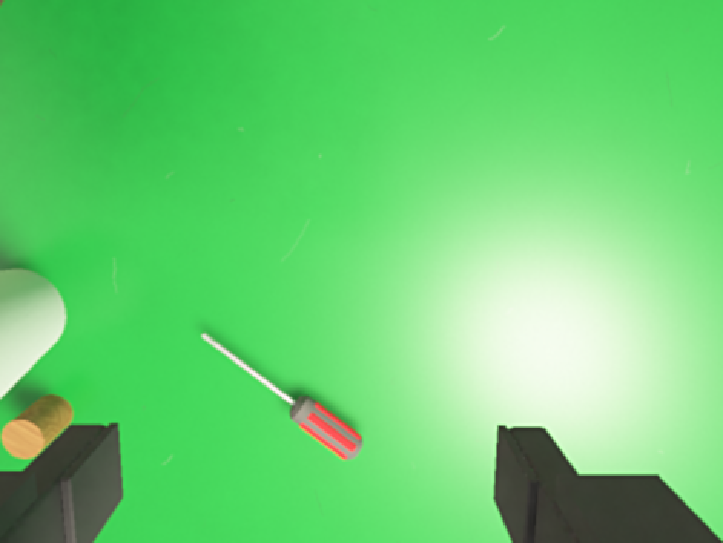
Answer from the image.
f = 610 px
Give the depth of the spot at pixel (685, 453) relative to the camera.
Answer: Approximately 16.9in.
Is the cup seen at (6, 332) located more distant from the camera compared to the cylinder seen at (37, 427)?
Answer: No.
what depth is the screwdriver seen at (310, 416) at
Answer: Approximately 15.9in.
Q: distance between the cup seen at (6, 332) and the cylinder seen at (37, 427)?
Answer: Approximately 3.4in.
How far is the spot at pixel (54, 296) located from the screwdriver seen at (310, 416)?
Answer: Approximately 7.3in.
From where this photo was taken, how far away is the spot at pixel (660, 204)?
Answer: Approximately 15.5in.
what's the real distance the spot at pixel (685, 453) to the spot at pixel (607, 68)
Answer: Approximately 10.5in.
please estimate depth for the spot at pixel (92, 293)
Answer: Approximately 16.1in.
